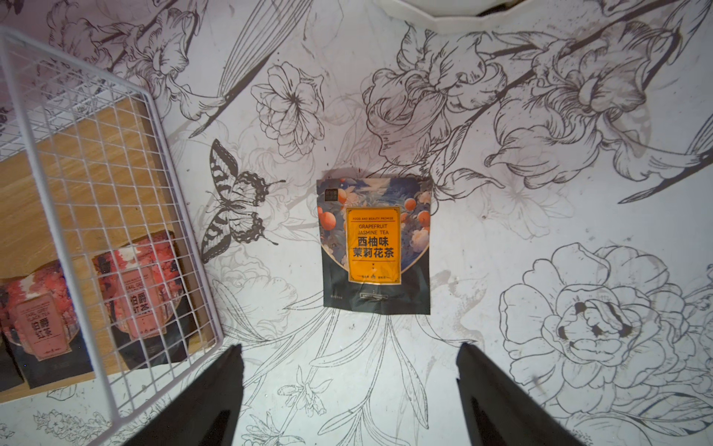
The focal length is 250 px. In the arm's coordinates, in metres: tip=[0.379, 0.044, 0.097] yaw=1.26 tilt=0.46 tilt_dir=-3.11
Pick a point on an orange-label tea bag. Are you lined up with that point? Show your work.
Orange-label tea bag: pixel (372, 223)
Spot straight below the gripper: (371, 292)
Gap right in the picture ≈ 0.001 m
Gap up in the picture ≈ 0.045 m
Picture right, in the arm's axes = (cos(yaw), sin(yaw)) = (cos(1.26), sin(1.26)) = (0.306, 0.952)
Picture up, in the arm's axes = (-sin(yaw), cos(yaw)) = (-0.952, 0.306)
Move = gap right * picture right + gap up * picture up = 0.001 * (0.306, 0.952) + 0.045 * (-0.952, 0.306) = (-0.043, 0.015) m
New position = tip + move = (0.379, 0.044) + (-0.043, 0.015) = (0.336, 0.059) m
Distance to move = sqrt((-0.043)^2 + 0.015^2) = 0.046 m
Lined up (within 0.02 m)? 0.046 >= 0.02, so no
